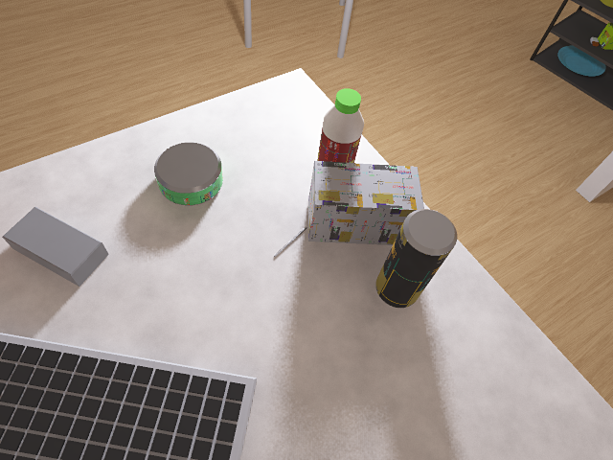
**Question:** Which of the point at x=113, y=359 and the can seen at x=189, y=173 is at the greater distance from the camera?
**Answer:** It's the can seen at x=189, y=173.

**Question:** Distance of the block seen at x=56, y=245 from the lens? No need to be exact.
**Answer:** It's about 0.51 m away.

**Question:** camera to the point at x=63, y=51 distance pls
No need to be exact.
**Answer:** 1.74 m from the camera.

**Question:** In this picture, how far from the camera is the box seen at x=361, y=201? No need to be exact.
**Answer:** I'd say 0.51 m.

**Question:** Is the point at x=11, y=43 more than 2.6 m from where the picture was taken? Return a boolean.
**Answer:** False

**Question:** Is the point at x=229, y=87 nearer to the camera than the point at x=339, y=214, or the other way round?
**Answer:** It's the point at x=339, y=214.

